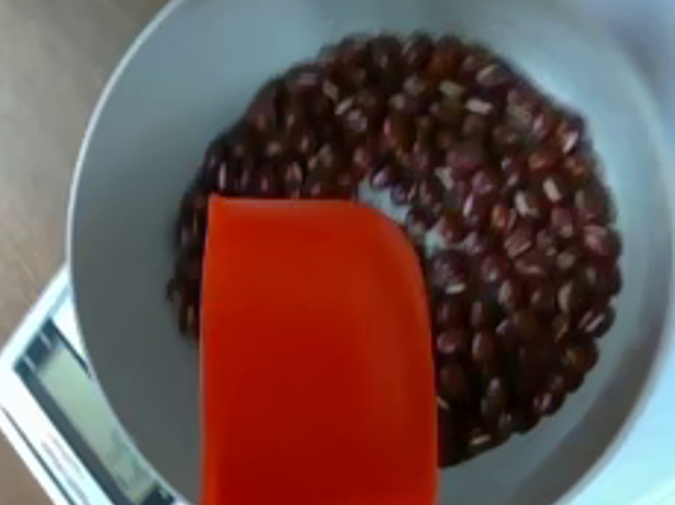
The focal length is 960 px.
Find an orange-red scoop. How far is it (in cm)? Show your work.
Pixel: (315, 300)
Opposite edges: (202, 402), (431, 405)
Span in the image = √((431 − 202)² + (405 − 402)²) = 229 px
True span ≈ 2.6 cm
Depth = focal length × true span / span in the image = 960 × 2.6 / 229 = 10.9 cm
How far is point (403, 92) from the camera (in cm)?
21.0
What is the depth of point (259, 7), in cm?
20.0
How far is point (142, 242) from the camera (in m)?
0.220
